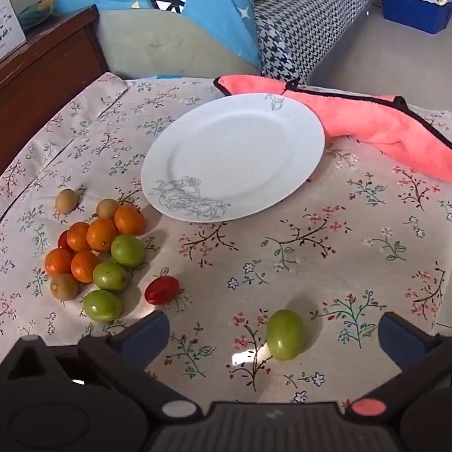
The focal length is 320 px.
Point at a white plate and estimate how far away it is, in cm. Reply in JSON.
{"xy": [209, 121], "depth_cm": 37.9}
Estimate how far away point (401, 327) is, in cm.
10.8
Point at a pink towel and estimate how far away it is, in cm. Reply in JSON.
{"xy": [399, 134], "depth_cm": 30.3}
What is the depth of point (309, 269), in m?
0.26
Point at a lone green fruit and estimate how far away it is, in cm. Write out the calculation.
Position in the image: (285, 334)
Opposite edges: (286, 309), (286, 360)
Span in the image = 360 - 309 = 51 px
Physical span: about 3.6 cm
Depth = focal length * physical span / span in the image = 320 * 3.6 / 51 = 22.6 cm
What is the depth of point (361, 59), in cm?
111.2
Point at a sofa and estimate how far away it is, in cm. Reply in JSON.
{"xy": [313, 4], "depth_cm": 66.4}
